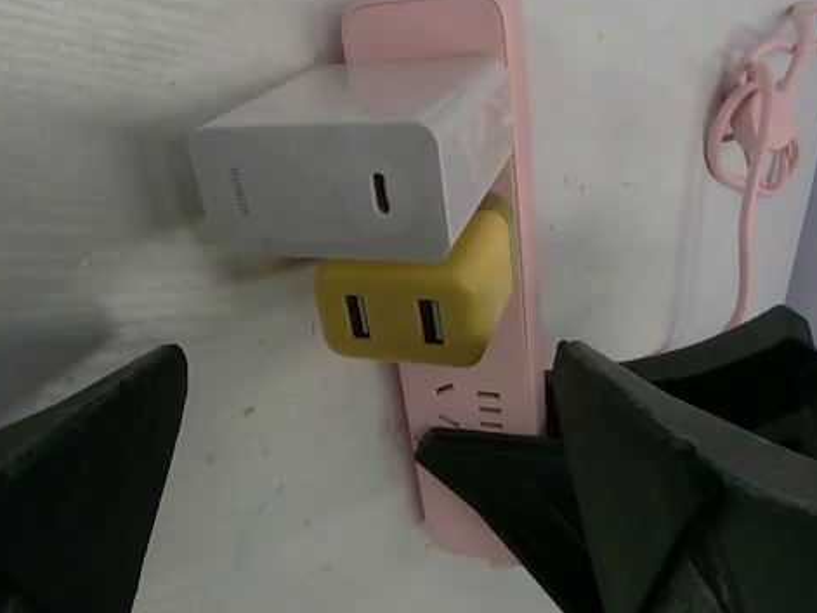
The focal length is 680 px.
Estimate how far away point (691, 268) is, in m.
0.432
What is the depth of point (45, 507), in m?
0.089
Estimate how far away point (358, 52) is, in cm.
17.4
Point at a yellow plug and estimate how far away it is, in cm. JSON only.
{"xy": [399, 311], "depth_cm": 15.1}
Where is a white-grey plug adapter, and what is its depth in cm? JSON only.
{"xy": [359, 160], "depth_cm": 12.5}
